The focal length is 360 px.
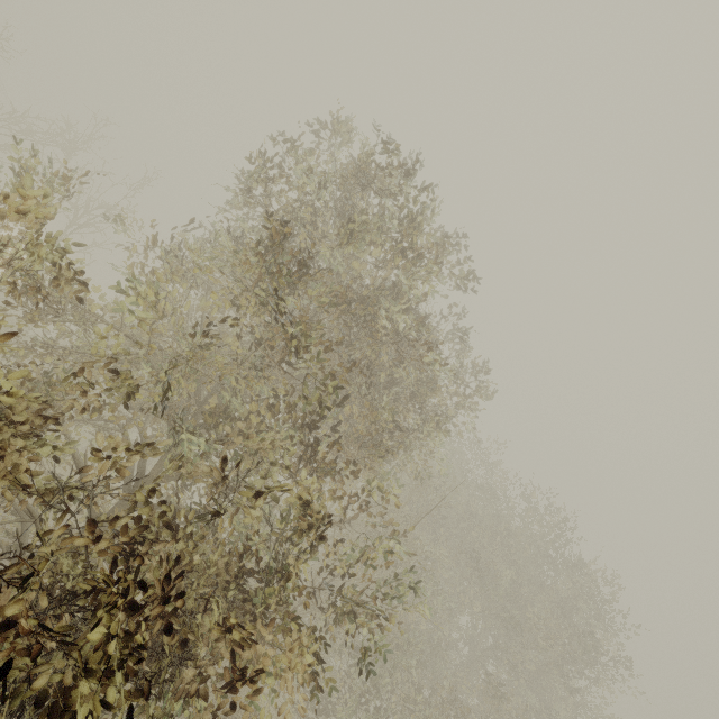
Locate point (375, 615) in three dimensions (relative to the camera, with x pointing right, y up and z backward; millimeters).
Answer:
(213, -3335, -4691)

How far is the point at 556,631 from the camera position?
12773 millimetres

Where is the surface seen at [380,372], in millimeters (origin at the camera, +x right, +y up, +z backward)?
(406, -252, -7016)

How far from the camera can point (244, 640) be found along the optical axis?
311 centimetres

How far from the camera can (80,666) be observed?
7.03ft

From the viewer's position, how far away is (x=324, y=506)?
14.2 ft

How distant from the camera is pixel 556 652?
45.4 feet

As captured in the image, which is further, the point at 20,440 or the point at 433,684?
the point at 433,684

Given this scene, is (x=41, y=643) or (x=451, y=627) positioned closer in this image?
(x=41, y=643)

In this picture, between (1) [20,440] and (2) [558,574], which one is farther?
(2) [558,574]

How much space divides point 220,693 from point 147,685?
3.13 metres

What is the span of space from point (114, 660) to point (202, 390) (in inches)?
300

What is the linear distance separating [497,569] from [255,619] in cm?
1353

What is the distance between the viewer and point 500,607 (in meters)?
13.6

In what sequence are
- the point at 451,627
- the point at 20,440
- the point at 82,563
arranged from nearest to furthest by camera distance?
the point at 20,440 < the point at 82,563 < the point at 451,627

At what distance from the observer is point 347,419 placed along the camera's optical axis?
26.3 ft

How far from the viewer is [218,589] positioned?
4.32 meters

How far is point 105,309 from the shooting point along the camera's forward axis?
6676mm

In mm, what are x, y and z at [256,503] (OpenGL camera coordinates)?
(-1147, -1611, -4012)

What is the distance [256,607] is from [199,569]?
86 cm

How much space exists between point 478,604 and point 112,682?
543 inches

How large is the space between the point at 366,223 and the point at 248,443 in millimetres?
3513

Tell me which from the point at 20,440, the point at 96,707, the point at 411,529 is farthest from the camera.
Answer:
the point at 411,529
